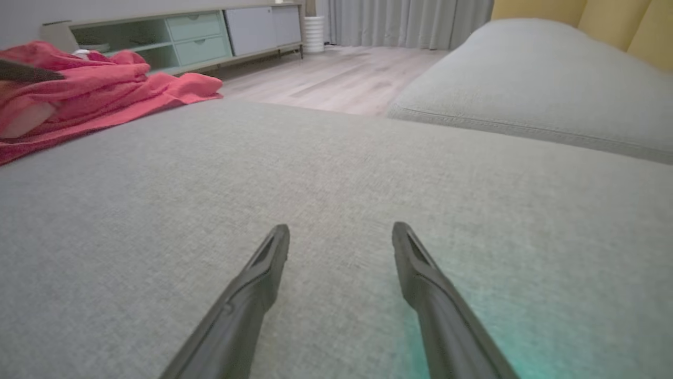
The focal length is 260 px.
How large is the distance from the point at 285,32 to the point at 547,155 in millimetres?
2890

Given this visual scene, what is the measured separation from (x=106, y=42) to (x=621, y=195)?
7.651 feet

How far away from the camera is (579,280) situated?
0.10m

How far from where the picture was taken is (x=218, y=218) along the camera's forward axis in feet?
0.46

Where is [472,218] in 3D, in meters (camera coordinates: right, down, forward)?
(0.068, 0.004, 0.130)

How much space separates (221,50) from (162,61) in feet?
1.43

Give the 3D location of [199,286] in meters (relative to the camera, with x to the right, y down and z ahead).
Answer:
(-0.058, 0.032, 0.108)

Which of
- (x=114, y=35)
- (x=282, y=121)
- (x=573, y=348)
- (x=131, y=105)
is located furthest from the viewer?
(x=114, y=35)

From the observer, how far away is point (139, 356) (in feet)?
0.29

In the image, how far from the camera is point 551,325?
8.7 cm

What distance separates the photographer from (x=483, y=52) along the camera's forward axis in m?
0.65

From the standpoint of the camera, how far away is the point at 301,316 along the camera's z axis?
9.6 centimetres

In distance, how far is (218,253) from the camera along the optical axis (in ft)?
0.40

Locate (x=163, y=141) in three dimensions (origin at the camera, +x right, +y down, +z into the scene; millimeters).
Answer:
(-161, -64, 236)

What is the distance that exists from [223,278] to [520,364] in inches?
4.43

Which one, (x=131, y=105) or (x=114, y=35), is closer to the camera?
(x=131, y=105)

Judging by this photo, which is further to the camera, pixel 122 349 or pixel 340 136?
pixel 340 136

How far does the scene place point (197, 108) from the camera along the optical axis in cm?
32.6

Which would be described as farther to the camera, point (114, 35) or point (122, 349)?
point (114, 35)

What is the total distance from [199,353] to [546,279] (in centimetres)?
12.3

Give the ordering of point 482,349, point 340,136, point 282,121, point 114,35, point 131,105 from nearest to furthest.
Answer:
point 482,349, point 340,136, point 282,121, point 131,105, point 114,35

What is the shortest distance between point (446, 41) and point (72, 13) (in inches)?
129.94

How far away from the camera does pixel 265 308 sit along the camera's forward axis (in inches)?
3.26
